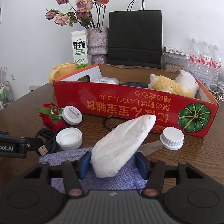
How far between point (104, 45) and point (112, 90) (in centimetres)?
47.3

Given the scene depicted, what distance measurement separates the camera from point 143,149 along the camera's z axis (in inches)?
6.91

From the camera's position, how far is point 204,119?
0.573ft

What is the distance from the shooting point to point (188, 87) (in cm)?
23.3

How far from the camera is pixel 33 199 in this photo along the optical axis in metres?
0.04

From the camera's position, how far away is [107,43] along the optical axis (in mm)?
582

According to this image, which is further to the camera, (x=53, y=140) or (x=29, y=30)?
(x=29, y=30)

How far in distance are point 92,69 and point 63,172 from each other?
0.38m

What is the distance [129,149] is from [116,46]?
571 mm

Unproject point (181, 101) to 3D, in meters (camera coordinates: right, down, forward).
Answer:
(0.108, -0.018, 0.179)

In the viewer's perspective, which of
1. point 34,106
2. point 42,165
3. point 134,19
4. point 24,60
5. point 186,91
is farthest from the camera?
point 24,60

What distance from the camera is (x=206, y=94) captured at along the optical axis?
212 millimetres

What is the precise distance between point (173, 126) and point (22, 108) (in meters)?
0.41

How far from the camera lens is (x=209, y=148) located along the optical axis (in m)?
0.17

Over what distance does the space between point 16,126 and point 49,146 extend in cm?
15.0

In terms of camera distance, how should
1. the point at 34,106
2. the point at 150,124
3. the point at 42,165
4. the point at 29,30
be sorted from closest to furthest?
1. the point at 42,165
2. the point at 150,124
3. the point at 34,106
4. the point at 29,30

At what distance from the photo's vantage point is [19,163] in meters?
0.15

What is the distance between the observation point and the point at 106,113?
244mm

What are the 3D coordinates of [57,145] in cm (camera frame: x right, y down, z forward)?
(-8.4, 5.1, 18.0)

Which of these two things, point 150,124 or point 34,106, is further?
point 34,106

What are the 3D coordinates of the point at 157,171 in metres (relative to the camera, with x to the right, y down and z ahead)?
(0.030, 0.039, 0.075)

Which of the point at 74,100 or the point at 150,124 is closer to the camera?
the point at 150,124

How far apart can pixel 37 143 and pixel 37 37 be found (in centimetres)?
111.3
